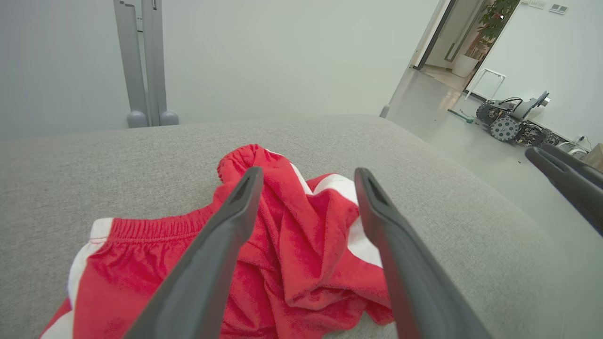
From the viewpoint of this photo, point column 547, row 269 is 29 centimeters away.
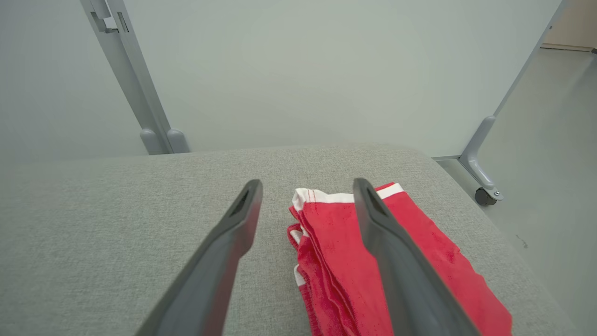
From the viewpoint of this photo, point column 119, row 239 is 22 centimeters away.
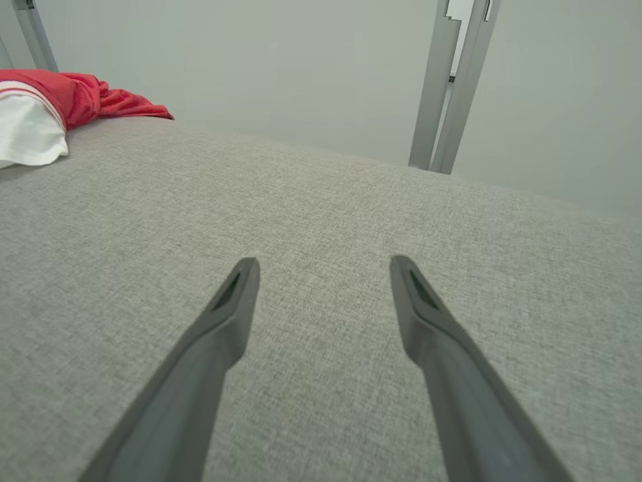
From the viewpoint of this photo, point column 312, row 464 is 10 centimeters away.
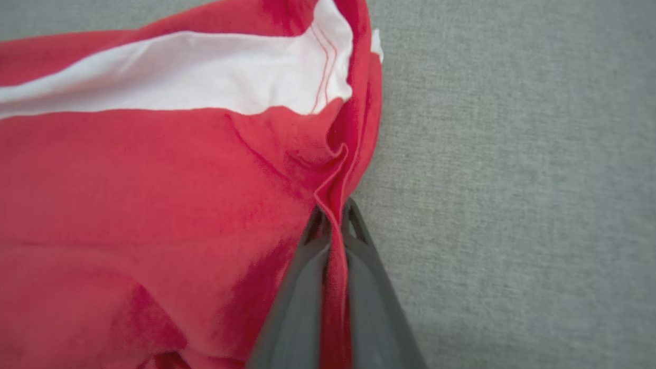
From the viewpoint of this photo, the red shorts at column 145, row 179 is 12 centimeters away.
